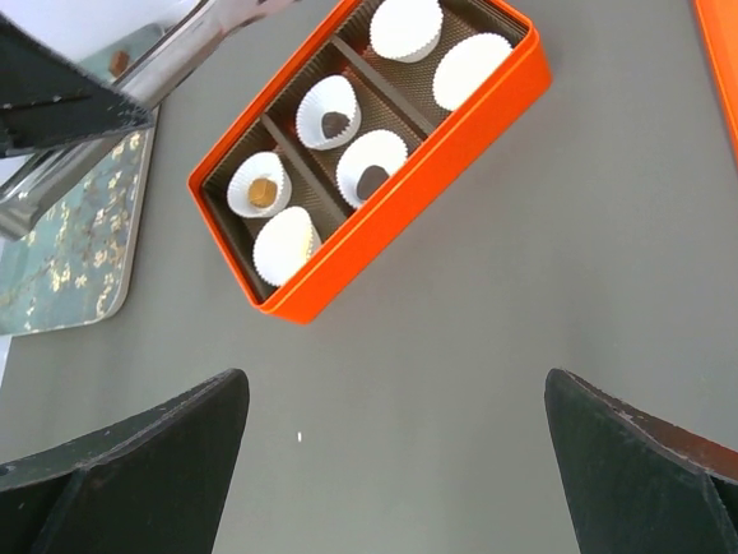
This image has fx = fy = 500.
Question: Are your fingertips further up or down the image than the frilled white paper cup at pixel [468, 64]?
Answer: down

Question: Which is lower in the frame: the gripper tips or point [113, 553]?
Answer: point [113, 553]

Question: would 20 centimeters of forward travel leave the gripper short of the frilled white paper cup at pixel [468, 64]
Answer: yes

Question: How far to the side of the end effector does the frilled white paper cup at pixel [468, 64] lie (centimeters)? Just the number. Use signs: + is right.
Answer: 5.6

